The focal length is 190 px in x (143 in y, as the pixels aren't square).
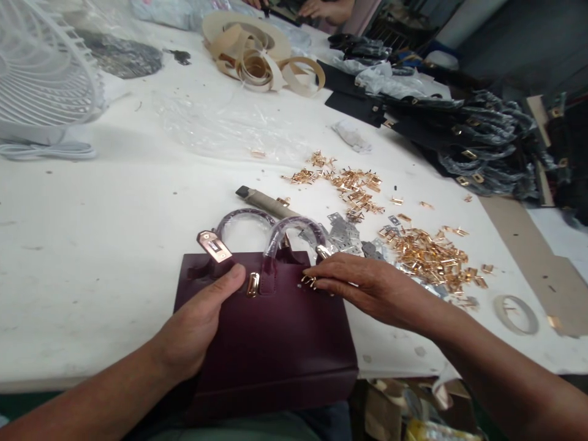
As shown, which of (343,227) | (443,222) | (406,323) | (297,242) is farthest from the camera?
(443,222)

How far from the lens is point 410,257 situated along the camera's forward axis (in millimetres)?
388

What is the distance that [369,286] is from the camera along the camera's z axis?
20.1cm

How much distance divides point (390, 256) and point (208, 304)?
0.34 meters

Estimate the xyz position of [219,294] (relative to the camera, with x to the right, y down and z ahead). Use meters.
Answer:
(-0.067, 0.088, 0.168)

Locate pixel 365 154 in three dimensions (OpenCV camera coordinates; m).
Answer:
(0.188, -0.231, 0.523)

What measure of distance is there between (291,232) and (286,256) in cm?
5.9

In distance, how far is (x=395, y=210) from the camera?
1.484ft

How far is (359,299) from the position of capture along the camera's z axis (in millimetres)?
210

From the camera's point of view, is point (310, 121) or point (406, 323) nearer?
point (406, 323)

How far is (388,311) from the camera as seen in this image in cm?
19.6

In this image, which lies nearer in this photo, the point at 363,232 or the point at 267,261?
the point at 267,261

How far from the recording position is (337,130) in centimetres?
52.9

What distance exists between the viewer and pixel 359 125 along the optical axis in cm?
59.8

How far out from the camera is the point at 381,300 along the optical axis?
0.20m

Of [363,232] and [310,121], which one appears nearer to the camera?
[363,232]

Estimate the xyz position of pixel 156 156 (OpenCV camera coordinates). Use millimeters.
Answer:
(-236, -146, 320)

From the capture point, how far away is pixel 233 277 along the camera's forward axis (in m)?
0.18

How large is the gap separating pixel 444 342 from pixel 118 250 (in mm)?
383

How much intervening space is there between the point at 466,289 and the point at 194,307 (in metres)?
0.50

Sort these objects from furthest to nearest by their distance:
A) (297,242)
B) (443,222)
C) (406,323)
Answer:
(443,222), (297,242), (406,323)

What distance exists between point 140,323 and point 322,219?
317 millimetres

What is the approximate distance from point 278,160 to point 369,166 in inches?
9.84
